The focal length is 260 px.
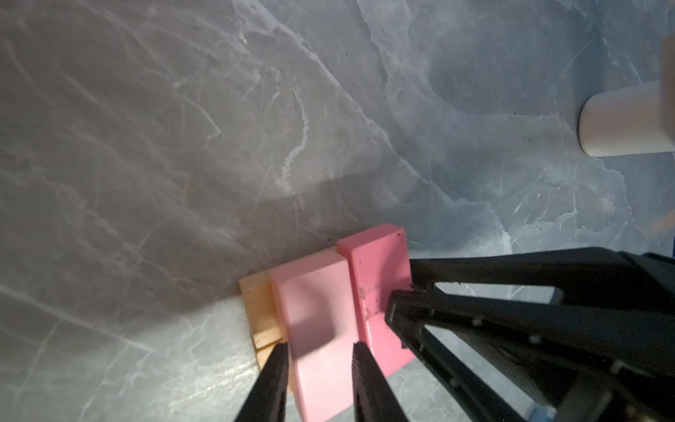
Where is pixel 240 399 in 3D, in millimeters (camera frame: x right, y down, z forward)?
(-46, 83, 119)

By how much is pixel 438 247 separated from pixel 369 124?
8.7 centimetres

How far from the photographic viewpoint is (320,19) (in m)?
0.120

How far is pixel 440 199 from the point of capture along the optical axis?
16.8cm

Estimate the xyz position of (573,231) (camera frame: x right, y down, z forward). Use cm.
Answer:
(21.5, 1.8, 25.3)

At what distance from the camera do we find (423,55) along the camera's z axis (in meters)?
0.150

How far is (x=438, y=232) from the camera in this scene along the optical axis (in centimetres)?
17.0

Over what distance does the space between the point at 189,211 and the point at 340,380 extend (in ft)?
0.294

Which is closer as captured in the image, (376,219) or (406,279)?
(406,279)

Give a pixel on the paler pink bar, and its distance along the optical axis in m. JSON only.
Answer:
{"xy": [312, 303], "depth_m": 0.099}

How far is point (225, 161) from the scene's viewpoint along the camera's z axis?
0.106 metres

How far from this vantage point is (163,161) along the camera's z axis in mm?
96

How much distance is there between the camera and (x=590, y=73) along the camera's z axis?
238 millimetres

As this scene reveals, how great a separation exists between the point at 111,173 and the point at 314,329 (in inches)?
3.61

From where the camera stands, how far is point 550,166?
0.223 metres

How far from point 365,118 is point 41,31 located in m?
0.124

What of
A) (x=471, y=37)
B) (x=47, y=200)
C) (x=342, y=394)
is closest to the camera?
(x=47, y=200)

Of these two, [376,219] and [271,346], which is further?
[376,219]
